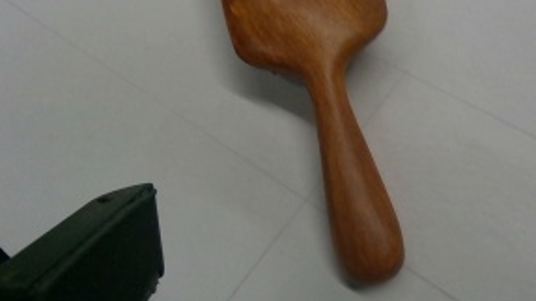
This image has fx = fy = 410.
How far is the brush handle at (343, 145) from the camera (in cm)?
18.9
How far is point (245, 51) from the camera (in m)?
0.20
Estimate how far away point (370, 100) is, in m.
0.22
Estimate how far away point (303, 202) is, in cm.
20.1
